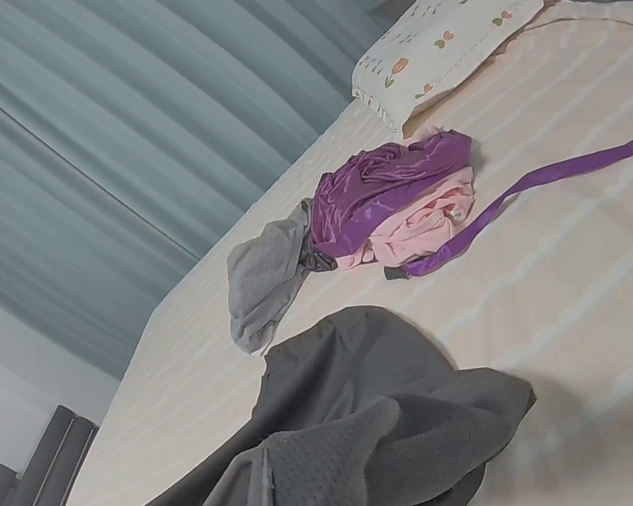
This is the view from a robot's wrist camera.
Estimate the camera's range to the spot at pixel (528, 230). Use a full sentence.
The estimated depth of the spot at pixel (528, 230) from the camera is 13.4 in.
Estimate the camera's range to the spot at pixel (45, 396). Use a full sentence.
The estimated depth of the spot at pixel (45, 396) from the camera is 79.6 in.
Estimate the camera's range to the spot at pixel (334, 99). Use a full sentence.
The estimated depth of the spot at pixel (334, 99) from the camera is 61.0 in.
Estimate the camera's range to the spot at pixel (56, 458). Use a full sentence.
The estimated depth of the spot at pixel (56, 458) from the camera is 71.1 in.
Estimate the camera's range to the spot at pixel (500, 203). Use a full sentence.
The estimated depth of the spot at pixel (500, 203) from the camera is 15.0 in.
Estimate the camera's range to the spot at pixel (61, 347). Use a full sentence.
The estimated depth of the spot at pixel (61, 347) from the camera is 91.9 in.
